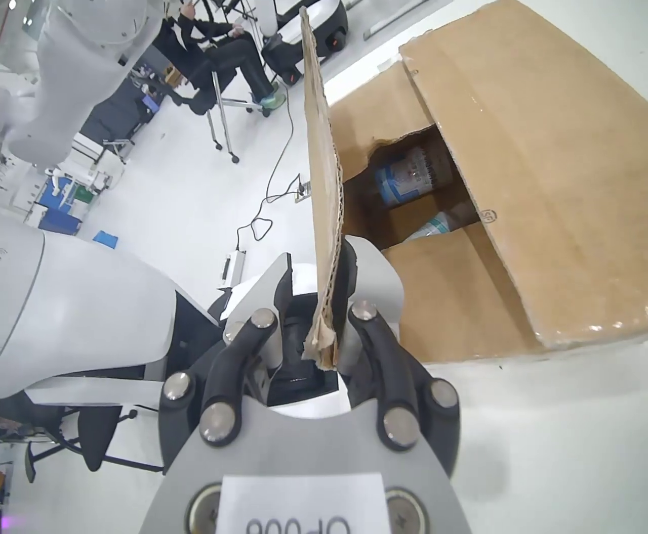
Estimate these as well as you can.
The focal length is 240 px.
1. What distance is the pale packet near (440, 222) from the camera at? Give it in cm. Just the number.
29.0
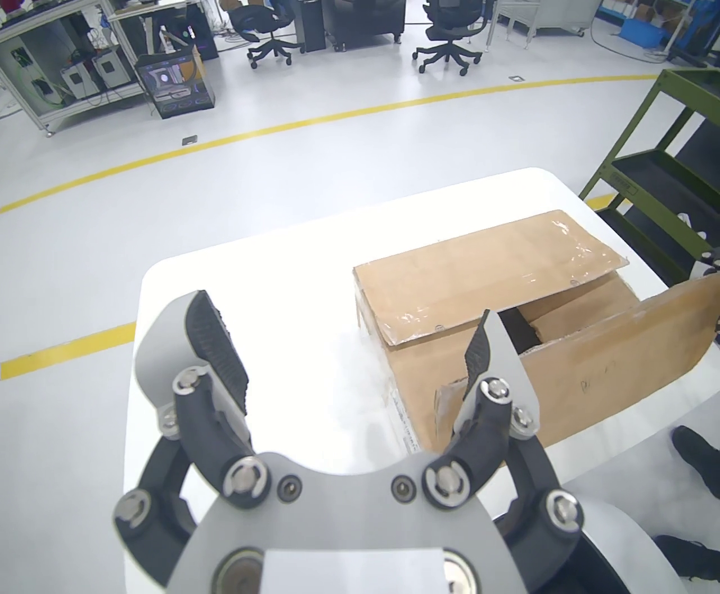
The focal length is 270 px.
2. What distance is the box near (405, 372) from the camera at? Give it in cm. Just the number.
26.7
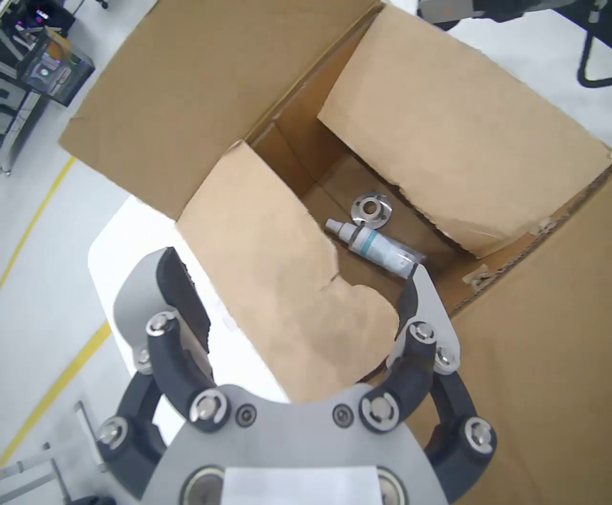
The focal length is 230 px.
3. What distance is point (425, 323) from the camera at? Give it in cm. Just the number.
8.7
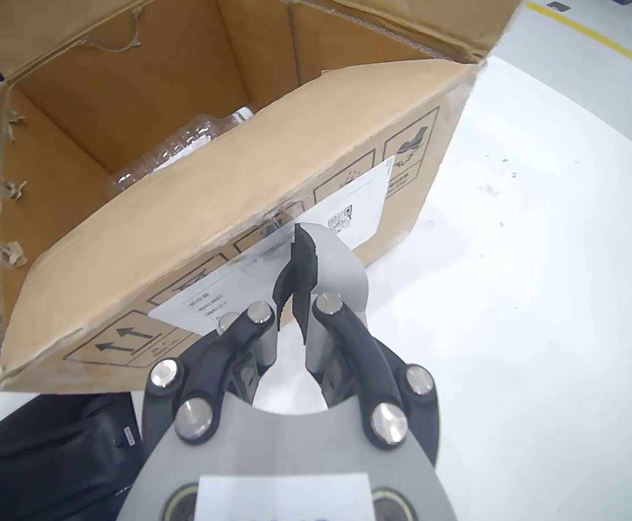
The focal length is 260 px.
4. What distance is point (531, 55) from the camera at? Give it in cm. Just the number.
121.8
